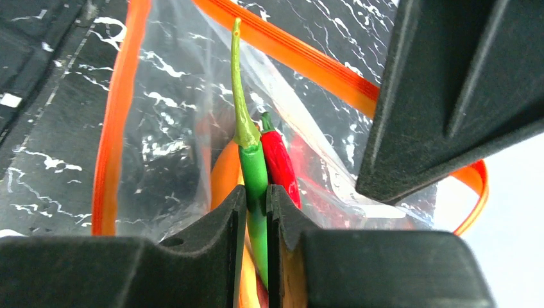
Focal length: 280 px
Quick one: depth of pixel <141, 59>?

11.0 inches

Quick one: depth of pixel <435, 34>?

3.2 inches

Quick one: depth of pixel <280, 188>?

5.2 inches

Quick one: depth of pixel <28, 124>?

8.9 inches

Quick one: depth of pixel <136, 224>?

10.7 inches

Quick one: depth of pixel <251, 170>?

5.1 inches

